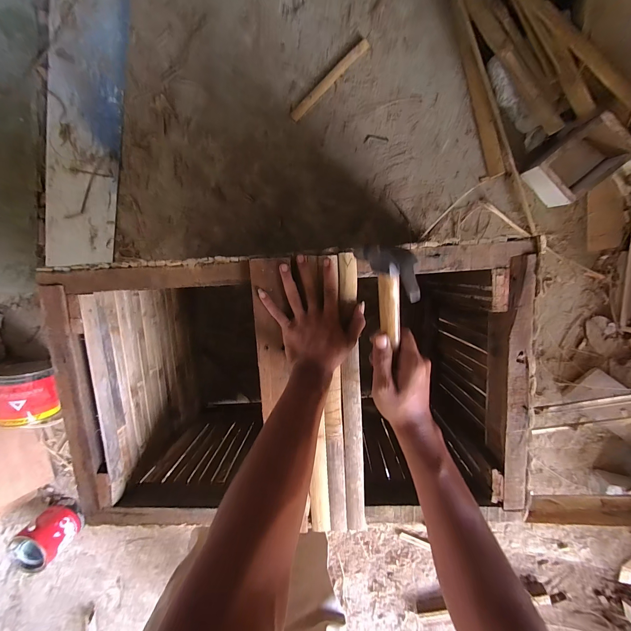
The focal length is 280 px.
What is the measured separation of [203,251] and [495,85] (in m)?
0.893

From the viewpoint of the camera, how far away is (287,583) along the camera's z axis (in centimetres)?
19.8

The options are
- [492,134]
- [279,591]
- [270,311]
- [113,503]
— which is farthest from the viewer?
[492,134]

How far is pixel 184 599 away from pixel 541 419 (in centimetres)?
104.2

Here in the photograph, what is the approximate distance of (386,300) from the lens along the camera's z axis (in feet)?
1.002

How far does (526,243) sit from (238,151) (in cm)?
76.3

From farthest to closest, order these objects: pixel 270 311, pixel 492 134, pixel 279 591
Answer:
pixel 492 134 > pixel 270 311 > pixel 279 591

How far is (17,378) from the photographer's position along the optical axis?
83.9cm

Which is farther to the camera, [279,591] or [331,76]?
[331,76]

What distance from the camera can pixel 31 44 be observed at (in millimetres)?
779

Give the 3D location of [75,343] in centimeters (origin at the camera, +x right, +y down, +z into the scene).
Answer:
(-39.5, 4.6, 46.4)

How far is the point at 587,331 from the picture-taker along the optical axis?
81.5 centimetres

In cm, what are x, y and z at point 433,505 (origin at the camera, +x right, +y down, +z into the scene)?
(13.3, 21.4, 31.7)

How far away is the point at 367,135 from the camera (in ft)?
2.573

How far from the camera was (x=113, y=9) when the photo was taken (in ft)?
2.511

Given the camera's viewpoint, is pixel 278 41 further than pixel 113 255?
No

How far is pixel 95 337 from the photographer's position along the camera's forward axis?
0.480m

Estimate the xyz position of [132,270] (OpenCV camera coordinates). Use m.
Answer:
(-0.285, -0.071, 0.440)

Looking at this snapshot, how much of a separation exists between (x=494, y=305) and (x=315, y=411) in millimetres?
312

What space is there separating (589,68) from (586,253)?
43.1 cm

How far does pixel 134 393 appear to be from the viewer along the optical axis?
1.859 ft

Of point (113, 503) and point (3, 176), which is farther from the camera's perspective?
point (3, 176)

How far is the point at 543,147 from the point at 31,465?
1885 millimetres
